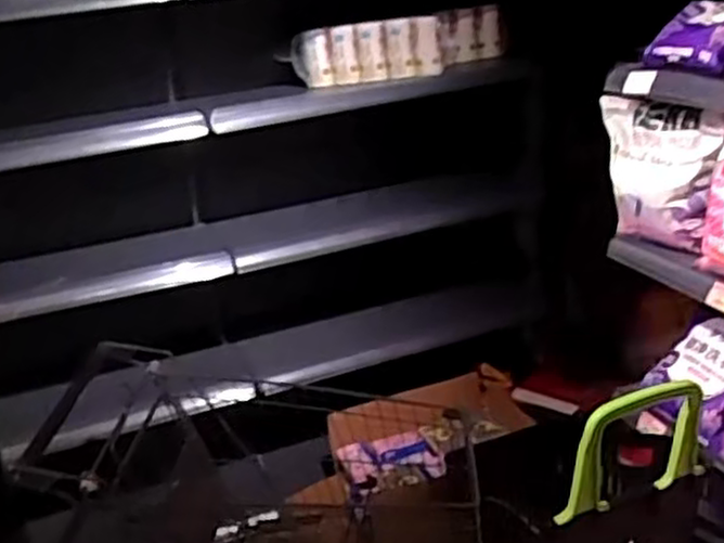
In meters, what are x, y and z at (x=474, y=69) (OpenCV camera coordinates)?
(0.282, -0.507, 2.047)

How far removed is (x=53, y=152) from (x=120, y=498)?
2.866ft

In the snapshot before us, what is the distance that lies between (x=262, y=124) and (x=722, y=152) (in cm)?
94.4

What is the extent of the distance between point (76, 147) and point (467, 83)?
936mm

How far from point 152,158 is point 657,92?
1.231 meters

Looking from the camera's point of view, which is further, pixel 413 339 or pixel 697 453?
pixel 413 339

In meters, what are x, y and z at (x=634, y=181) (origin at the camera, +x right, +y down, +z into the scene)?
(0.513, -0.169, 1.527)

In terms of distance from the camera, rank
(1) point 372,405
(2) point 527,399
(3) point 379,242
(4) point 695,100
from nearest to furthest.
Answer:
(4) point 695,100 < (1) point 372,405 < (3) point 379,242 < (2) point 527,399

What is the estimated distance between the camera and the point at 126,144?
5.867ft

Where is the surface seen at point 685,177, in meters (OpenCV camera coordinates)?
(0.586, -0.171, 1.469)

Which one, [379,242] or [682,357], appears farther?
[379,242]

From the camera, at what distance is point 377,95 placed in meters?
1.956

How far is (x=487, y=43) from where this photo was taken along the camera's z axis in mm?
2116

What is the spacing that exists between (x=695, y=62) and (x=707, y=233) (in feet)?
0.940

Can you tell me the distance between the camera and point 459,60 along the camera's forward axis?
6.755 feet

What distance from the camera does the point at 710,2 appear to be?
1433 mm

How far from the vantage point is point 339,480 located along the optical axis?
201.2 centimetres

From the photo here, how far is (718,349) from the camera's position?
1.591m

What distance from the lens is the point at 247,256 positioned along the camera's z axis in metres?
1.932

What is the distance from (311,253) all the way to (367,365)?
13.18 inches

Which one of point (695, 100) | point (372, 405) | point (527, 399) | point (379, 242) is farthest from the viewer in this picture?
point (527, 399)

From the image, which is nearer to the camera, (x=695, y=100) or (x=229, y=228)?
(x=695, y=100)

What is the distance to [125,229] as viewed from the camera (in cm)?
222.7
